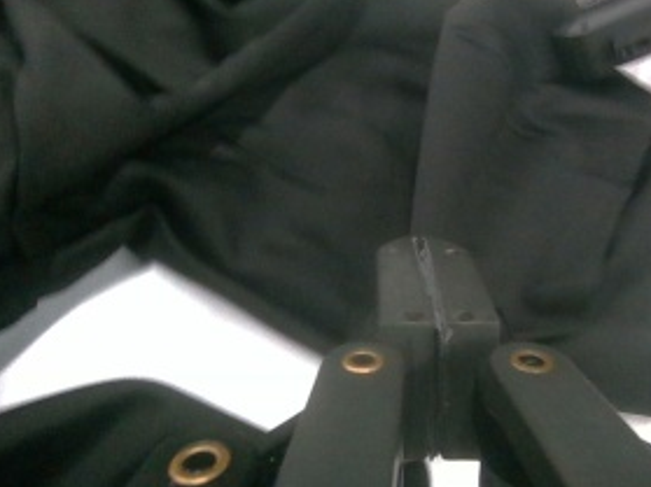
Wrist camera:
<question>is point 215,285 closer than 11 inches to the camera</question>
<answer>yes</answer>
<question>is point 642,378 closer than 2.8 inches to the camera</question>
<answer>no</answer>
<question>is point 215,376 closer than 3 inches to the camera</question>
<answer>no</answer>
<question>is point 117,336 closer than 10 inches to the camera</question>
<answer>yes</answer>
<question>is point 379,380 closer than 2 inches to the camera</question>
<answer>no</answer>
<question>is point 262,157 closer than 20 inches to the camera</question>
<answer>yes</answer>
